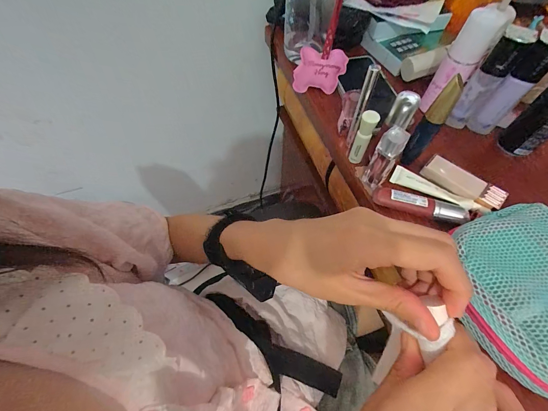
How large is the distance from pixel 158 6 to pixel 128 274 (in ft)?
1.376

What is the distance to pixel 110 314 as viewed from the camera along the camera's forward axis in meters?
0.187

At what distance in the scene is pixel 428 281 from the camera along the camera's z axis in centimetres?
16.9

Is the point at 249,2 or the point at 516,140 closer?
the point at 516,140

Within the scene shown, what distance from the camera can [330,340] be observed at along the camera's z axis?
1.348 feet

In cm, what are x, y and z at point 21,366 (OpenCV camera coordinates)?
(-15.0, 9.6, 15.8)

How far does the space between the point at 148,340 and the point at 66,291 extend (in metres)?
0.065

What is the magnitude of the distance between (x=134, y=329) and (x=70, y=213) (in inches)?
4.50

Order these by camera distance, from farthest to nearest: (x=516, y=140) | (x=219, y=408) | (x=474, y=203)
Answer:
(x=516, y=140) → (x=474, y=203) → (x=219, y=408)

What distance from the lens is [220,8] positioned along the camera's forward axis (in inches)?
19.31

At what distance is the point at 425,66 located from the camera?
1.311 ft

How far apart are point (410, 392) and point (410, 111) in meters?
0.248

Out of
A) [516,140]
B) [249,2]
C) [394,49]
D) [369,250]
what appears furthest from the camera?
[249,2]

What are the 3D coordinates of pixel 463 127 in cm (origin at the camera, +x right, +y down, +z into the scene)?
(26.8, -11.1, 37.5)

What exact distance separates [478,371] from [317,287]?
0.092 meters

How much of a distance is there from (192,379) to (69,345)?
108mm

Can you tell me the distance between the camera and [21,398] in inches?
6.04

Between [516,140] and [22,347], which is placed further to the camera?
[516,140]

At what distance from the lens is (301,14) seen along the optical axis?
391 millimetres

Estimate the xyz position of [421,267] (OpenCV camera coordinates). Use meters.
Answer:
(0.079, 0.034, 0.143)

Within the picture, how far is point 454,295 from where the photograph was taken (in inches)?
5.69

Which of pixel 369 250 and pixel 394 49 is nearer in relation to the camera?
pixel 369 250

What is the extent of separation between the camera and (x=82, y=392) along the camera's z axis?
0.580 ft
